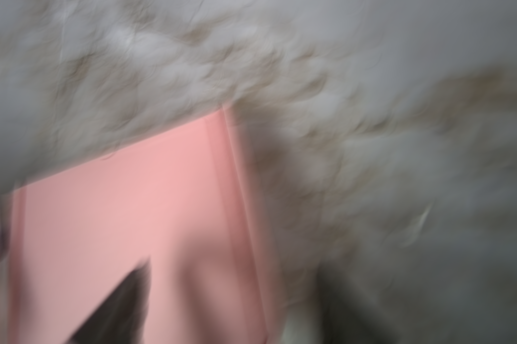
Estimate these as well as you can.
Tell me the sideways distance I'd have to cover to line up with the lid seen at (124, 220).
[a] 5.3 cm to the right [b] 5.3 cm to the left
b
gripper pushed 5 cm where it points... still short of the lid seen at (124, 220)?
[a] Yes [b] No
b
